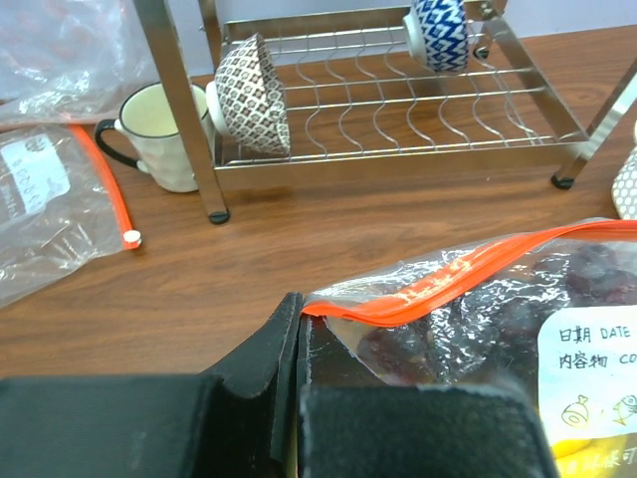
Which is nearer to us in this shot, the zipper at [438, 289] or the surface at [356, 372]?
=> I'd say the surface at [356, 372].
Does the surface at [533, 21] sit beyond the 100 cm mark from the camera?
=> No.
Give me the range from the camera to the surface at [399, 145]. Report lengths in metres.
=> Maybe 0.473 m.
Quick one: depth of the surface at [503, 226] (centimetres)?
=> Estimated at 40.8 cm.
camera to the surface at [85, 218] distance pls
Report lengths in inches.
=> 15.6 in, roughly.
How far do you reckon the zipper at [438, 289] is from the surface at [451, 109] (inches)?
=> Around 17.3 in, point to point.
